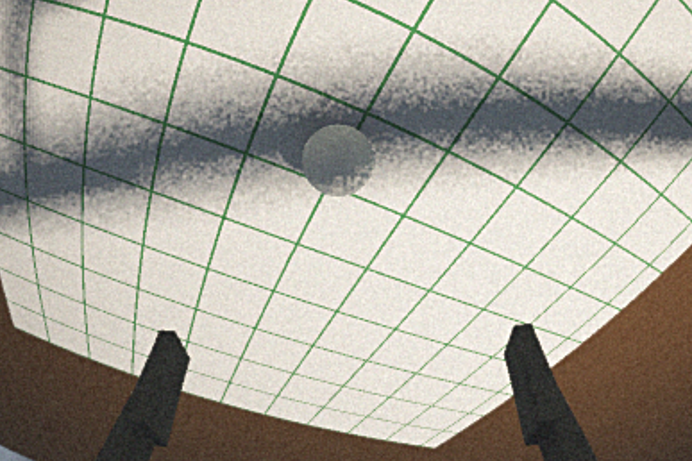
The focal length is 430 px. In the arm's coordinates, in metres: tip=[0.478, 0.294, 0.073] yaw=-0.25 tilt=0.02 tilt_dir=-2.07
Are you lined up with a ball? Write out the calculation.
Ball: pixel (338, 159)
Going straight down, the gripper lands at: (349, 164)
Error right in the picture ≈ -0.005 m
Error up in the picture ≈ 0.003 m
Picture right, in the arm's axes = (cos(yaw), sin(yaw)) = (cos(-0.25), sin(-0.25)) = (0.969, -0.247)
Picture up, in the arm's axes = (-sin(yaw), cos(yaw)) = (0.247, 0.969)
Move = error right * picture right + error up * picture up = -0.005 * (0.969, -0.247) + 0.003 * (0.247, 0.969) = (-0.004, 0.004) m
Target = tip + move = (0.478, 0.294) + (-0.004, 0.004) = (0.474, 0.298) m
Distance to move = sqrt((-0.004)^2 + 0.004^2) = 0.006 m
Lined up (within 0.02 m)? 0.006 < 0.02, so yes
